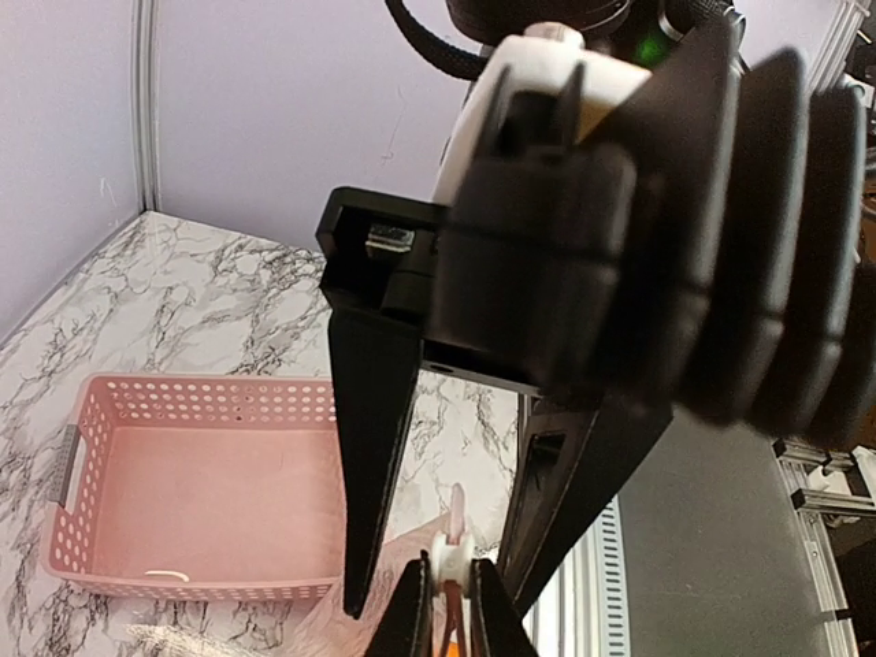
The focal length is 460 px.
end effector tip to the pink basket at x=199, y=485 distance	0.411 m.
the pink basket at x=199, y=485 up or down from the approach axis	Down.
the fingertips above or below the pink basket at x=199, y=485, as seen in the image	Below.
